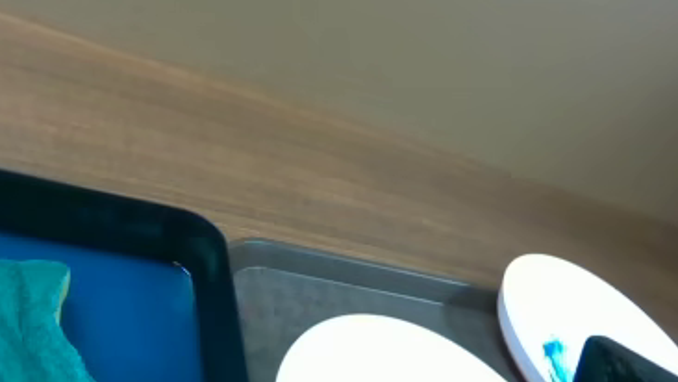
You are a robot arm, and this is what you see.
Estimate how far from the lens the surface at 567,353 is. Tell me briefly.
It's 478 millimeters away.
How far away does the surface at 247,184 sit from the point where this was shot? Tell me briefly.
Maybe 480 millimeters.
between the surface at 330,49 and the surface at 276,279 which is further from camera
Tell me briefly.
My answer is the surface at 330,49.
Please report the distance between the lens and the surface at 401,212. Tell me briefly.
It's 567 millimeters away.
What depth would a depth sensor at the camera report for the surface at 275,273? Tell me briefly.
398 millimeters, roughly.
